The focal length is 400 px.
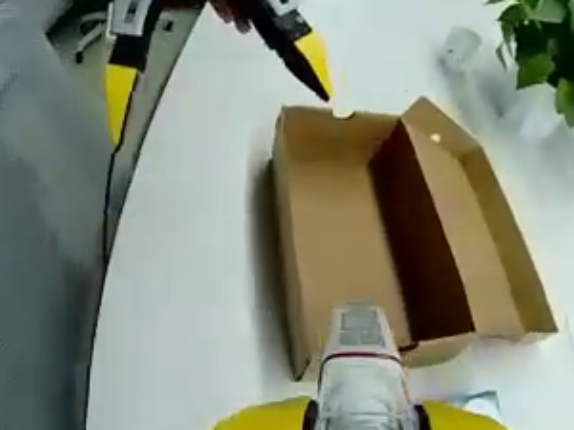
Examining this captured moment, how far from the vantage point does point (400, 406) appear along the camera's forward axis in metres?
0.095

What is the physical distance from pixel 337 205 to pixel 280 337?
182mm

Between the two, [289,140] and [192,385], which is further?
[289,140]

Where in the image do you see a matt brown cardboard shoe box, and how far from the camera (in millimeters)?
(395, 228), 476 millimeters

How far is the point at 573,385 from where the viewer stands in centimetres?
37.8

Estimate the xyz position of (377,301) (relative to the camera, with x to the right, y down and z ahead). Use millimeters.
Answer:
(97, 94, 422)

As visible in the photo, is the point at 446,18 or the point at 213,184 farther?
the point at 446,18

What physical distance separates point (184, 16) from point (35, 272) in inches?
88.03

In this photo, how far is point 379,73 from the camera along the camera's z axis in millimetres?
692

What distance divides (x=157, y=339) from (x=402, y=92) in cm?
55.7

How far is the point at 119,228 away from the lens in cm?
43.5

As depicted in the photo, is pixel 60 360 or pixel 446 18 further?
pixel 446 18

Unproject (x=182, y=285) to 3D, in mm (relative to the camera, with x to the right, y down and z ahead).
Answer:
(-110, 72, 407)

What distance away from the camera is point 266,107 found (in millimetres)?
586

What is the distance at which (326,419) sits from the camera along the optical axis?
0.094 meters

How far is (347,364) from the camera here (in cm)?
12.1

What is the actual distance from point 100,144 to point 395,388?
16.88 inches

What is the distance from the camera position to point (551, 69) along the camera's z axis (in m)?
0.498
